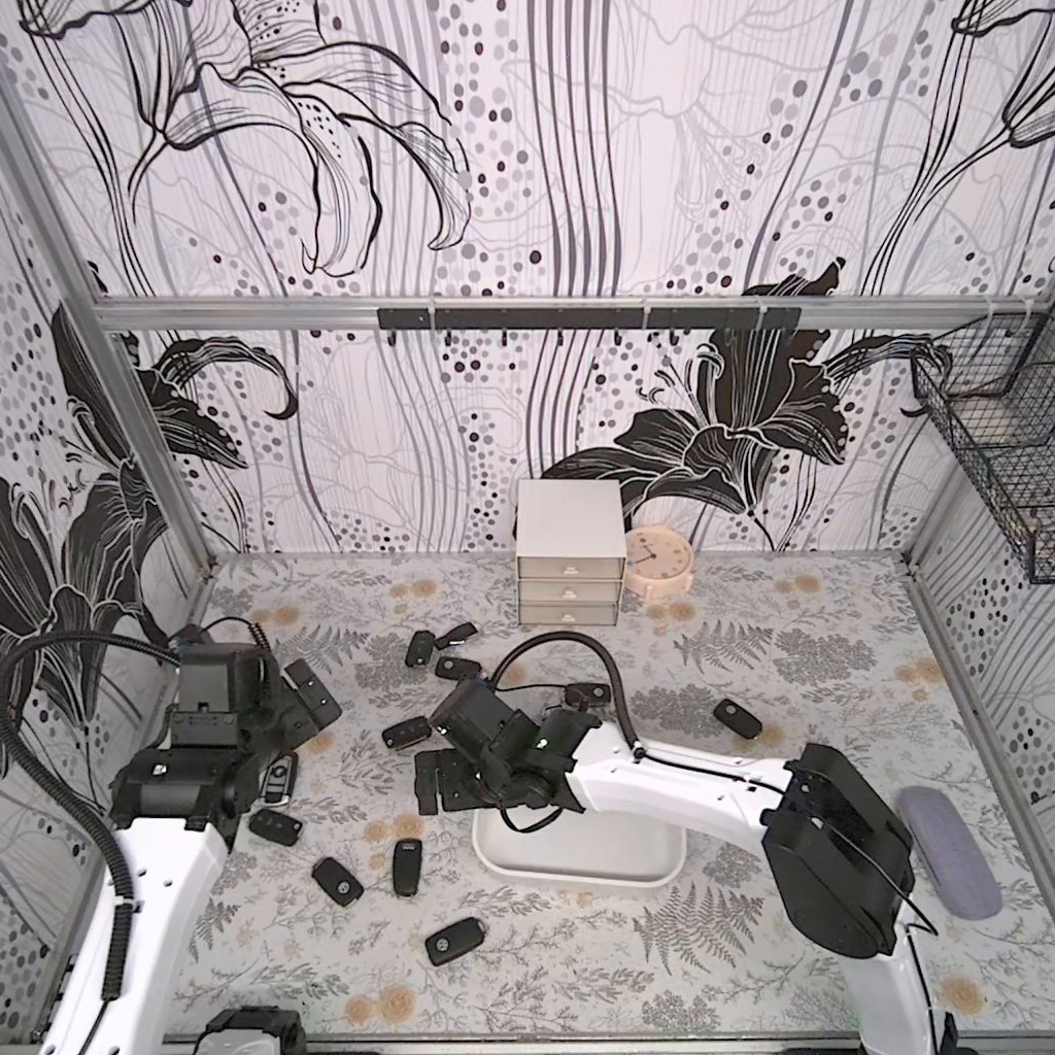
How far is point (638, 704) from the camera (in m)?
1.052
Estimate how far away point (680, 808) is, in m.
0.568
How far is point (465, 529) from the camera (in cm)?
123.7
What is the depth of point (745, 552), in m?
1.269
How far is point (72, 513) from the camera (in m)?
0.920
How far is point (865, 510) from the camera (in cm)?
121.7
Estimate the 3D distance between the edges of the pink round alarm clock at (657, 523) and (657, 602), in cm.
13.9
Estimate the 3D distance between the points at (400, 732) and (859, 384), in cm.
79.4
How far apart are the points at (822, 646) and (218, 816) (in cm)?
89.5
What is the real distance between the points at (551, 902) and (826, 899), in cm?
44.1
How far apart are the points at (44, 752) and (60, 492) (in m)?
0.306
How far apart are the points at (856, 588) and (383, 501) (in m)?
0.760
